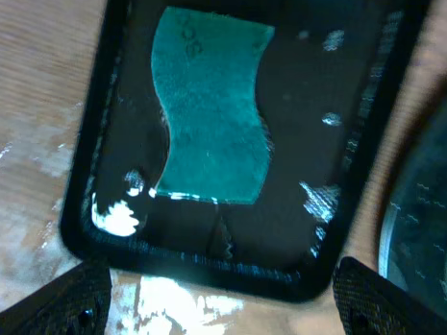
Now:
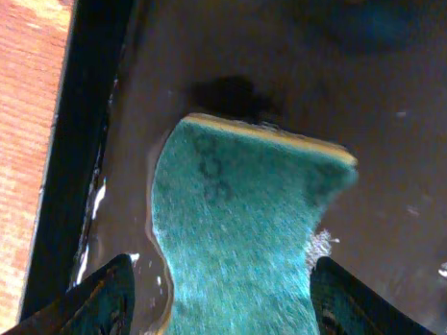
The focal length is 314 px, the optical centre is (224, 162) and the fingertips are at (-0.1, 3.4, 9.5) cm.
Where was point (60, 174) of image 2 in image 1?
[100, 53]
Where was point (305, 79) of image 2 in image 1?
out of view
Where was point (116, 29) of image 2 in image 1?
out of view
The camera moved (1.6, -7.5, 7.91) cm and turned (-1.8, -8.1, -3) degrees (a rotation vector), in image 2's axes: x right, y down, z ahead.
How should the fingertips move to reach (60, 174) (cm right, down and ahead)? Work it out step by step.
Match in image 1: (100, 53)
Lens distortion: small
Corrected for the turn = (100, 53) rotated by (1.8, 8.1, 3) degrees = (154, 42)
Parallax in y = 42 - 174 = -132 px
Pixels from centre = 42 - 162 = -120 px
Depth = (focal length * move down - pixels from centre * move ahead) / parallax = (314 * (-7.5) - (-120) * 7.91) / (-132) = (-2355 - (-949.2)) / (-132) = -1405.8 / (-132) = 10.7 cm
Right of the camera = (x - centre x) * depth / focal length = (60 - 224) * 10.7 / 314 = -5.6 cm
Down from the camera = (y - centre y) * depth / focal length = (174 - 162) * 10.7 / 314 = 0.4 cm
From the fingertips = (right, down, depth) - fingertips = (-5.6, 0.4, 10.7) - (-0.1, 3.4, 9.5) = (-5.5, -3.0, 1.2) cm
If I closed now, would that point be between the fingertips? no
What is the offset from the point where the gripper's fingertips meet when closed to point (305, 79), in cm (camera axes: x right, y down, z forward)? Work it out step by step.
Match in image 1: out of view, so can't triangulate
Depth by eye: about 12.3 cm
Right of the camera = (x - centre x) * depth / focal length = (305 - 224) * 12.3 / 314 = 3.2 cm
Down from the camera = (y - centre y) * depth / focal length = (79 - 162) * 12.3 / 314 = -3.3 cm
From the fingertips = (right, down, depth) - fingertips = (3.2, -3.3, 12.3) - (-0.1, 3.4, 9.5) = (3.3, -6.7, 2.8) cm
If I closed now, would that point be between the fingertips? no
